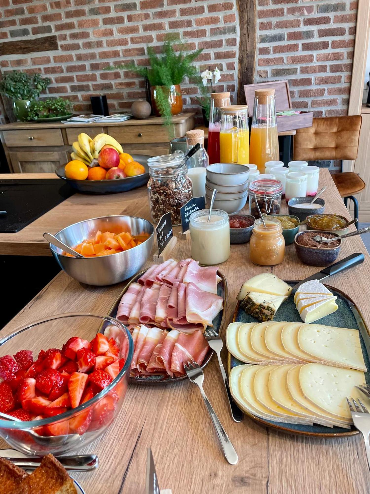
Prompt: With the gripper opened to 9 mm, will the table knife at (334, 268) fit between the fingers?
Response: No

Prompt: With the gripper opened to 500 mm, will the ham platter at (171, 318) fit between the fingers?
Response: Yes

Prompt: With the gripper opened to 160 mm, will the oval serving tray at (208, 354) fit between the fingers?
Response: No

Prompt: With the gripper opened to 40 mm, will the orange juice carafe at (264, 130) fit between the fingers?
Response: No

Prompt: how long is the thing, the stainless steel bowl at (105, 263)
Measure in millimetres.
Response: 221 mm

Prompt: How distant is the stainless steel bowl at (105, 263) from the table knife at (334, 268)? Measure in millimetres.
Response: 508 mm

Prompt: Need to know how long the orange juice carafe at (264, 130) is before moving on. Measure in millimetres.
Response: 274 mm

